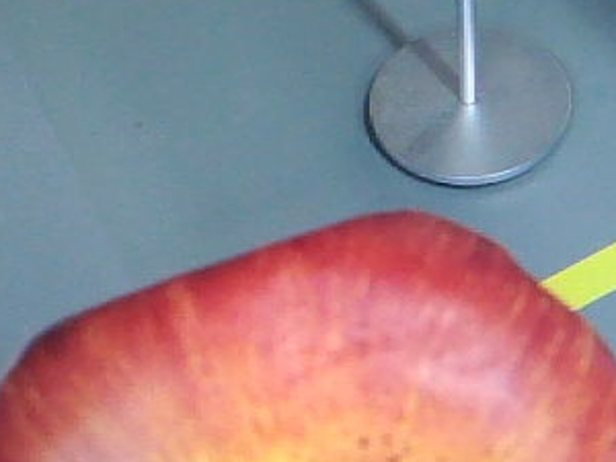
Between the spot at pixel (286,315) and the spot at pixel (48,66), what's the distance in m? About 1.583 m, straight-line.
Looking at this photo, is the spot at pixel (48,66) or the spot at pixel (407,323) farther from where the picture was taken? The farther one is the spot at pixel (48,66).
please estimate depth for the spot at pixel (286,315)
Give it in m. Maybe 0.090 m.
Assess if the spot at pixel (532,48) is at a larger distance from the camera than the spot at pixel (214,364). Yes
